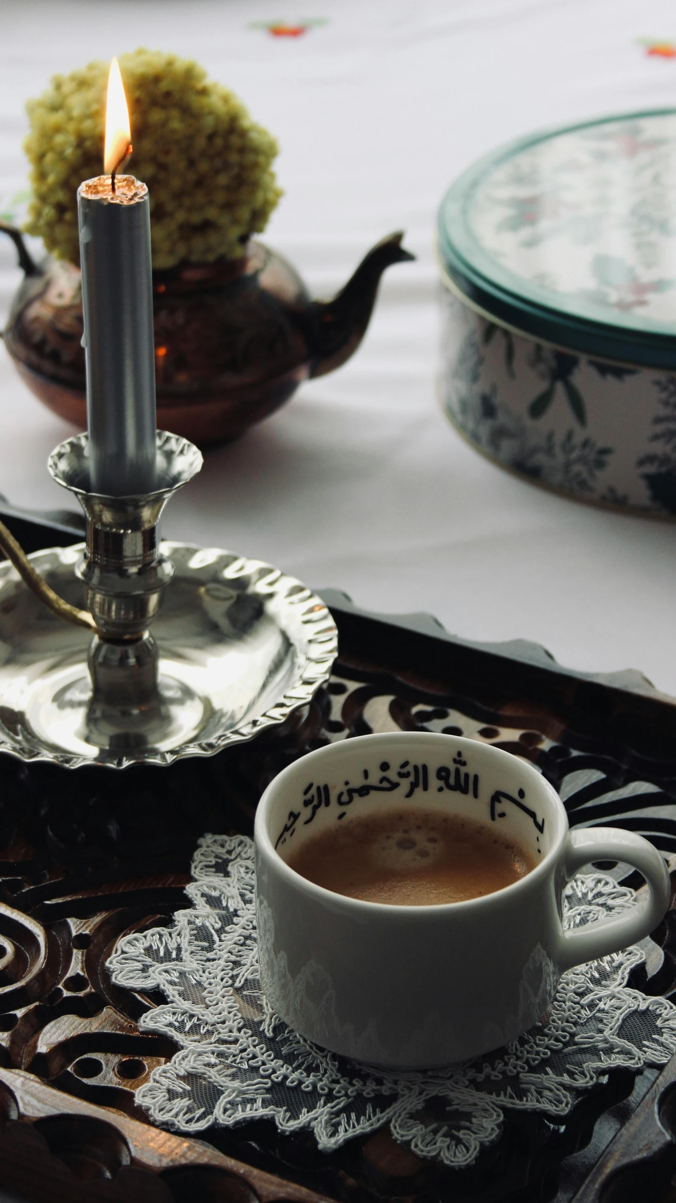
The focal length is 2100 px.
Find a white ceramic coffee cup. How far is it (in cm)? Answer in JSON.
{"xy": [443, 944], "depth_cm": 50.2}
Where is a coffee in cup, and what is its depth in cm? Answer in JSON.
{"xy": [410, 858], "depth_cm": 55.1}
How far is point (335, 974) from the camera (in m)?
0.511
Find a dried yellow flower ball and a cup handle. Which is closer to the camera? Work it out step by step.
Dried yellow flower ball: pixel (166, 158), depth ≈ 83.3 cm
Cup handle: pixel (633, 917), depth ≈ 53.6 cm
Comparison: 53.6 < 83.3
Closer: cup handle
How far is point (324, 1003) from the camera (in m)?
0.516
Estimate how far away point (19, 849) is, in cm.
60.4
